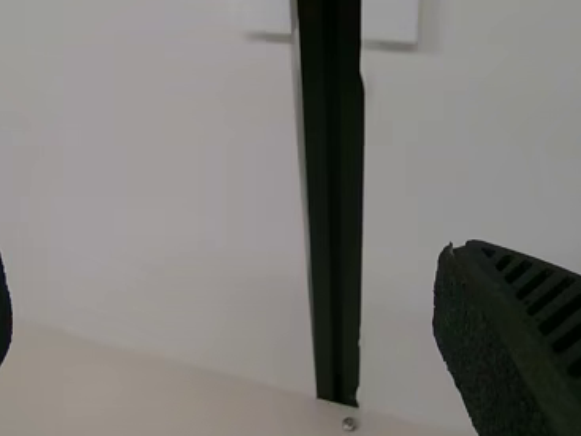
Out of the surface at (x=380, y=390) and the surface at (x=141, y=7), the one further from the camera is the surface at (x=380, y=390).
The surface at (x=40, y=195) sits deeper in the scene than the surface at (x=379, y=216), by 11 centimeters.
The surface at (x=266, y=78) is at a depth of 38 centimeters.
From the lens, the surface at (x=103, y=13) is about 40 centimeters away.
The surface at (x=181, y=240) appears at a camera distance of 51 centimeters.
